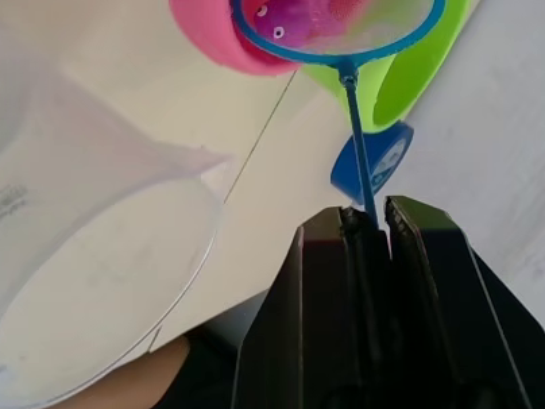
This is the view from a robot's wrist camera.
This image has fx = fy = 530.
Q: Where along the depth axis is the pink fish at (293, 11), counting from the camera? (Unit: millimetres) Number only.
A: 182
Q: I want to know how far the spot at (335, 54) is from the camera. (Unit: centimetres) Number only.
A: 17.2
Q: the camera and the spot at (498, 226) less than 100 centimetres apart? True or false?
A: True
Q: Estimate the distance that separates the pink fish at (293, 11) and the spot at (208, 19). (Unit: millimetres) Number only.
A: 30
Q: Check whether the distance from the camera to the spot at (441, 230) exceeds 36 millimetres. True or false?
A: True
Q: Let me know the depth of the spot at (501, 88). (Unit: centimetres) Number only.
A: 72.2
